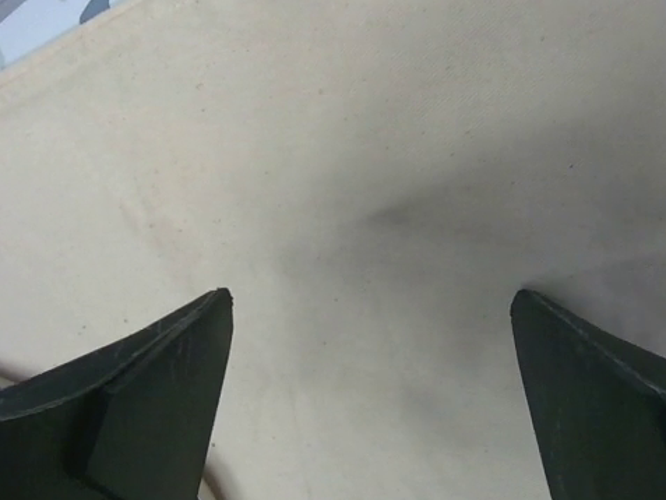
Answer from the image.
pixel (104, 242) depth value: 23 cm
viewer distance to pixel (420, 497): 19 cm
depth to pixel (476, 287): 16 cm
pixel (313, 316) distance from lens: 19 cm
which nearer pixel (624, 25) vs pixel (265, 112): pixel (624, 25)
